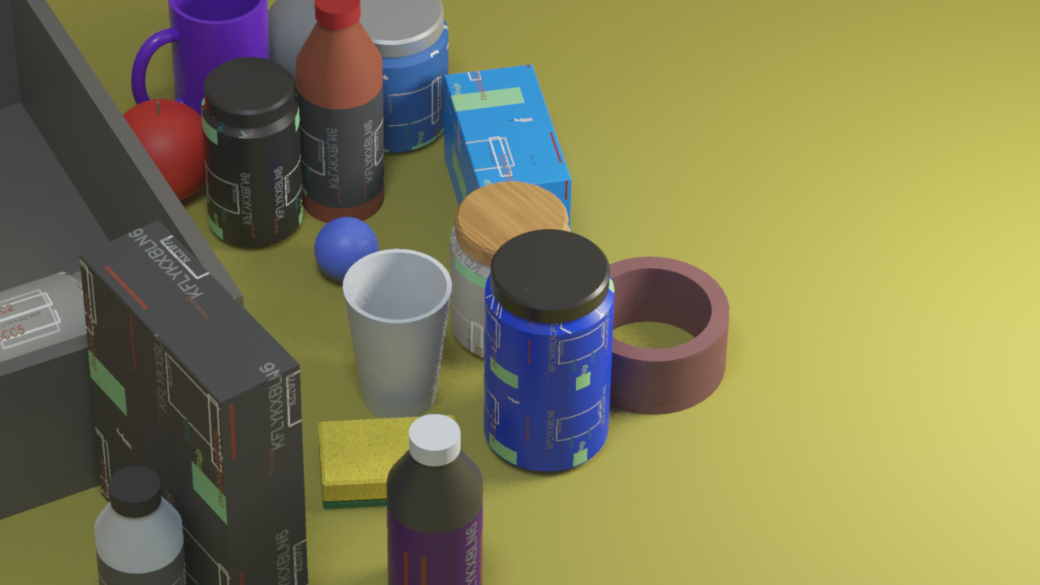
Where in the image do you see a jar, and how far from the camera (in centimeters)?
(252,152), 235.1 centimeters

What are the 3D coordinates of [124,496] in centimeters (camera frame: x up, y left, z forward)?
(-11.8, 23.0, 208.0)

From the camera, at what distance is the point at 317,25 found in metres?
2.35

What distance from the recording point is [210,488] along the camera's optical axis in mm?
2083

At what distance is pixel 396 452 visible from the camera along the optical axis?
7.358 feet

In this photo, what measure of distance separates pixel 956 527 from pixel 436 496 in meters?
0.35

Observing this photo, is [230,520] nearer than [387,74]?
Yes

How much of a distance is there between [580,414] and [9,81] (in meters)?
0.53

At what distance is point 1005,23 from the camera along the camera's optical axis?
8.548ft

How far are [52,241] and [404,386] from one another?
29.5 cm

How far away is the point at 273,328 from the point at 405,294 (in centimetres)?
11.4

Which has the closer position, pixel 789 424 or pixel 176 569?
pixel 176 569

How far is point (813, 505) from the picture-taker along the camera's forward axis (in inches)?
88.49

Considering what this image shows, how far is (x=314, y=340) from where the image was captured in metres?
2.35

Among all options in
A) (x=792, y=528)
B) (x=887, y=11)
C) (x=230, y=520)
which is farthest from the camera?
(x=887, y=11)

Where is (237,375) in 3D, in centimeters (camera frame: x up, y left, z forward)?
(-4.7, 16.0, 203.3)

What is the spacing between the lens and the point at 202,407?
2042 mm

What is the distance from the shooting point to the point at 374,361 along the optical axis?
7.409 feet
